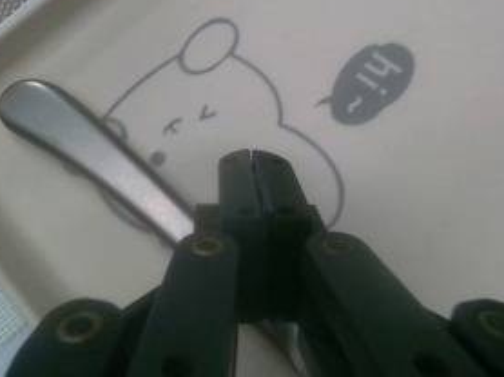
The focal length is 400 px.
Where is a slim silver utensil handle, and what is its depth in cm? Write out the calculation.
Position in the image: (42, 113)
Opposite edges: (87, 176), (115, 136)
Apparent size = √((115 − 87)² + (176 − 136)²) = 49 px
Physical size ≈ 1.4 cm
Depth = focal length × physical size / apparent size = 400 × 1.4 / 49 = 11.4 cm
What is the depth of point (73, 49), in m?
0.124
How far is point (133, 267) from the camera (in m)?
0.111
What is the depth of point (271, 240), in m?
0.075
